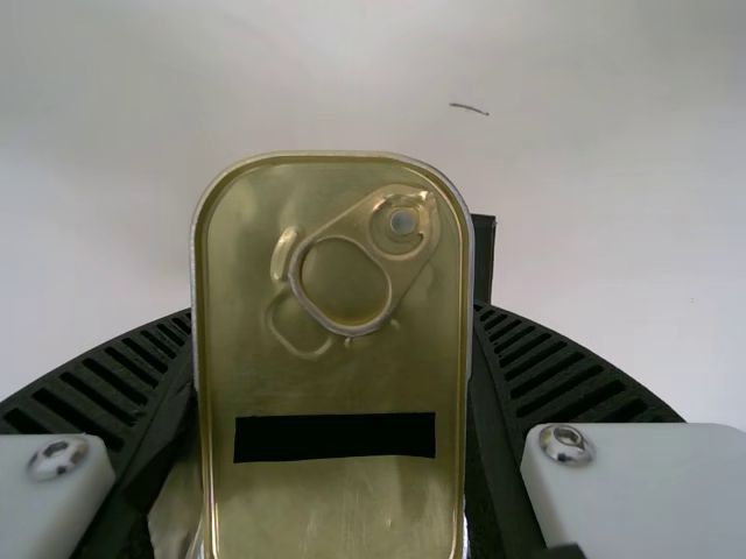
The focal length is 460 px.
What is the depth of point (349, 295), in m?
0.09
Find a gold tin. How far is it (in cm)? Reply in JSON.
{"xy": [332, 379], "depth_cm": 9.2}
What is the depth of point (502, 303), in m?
0.26
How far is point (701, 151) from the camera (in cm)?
27.1
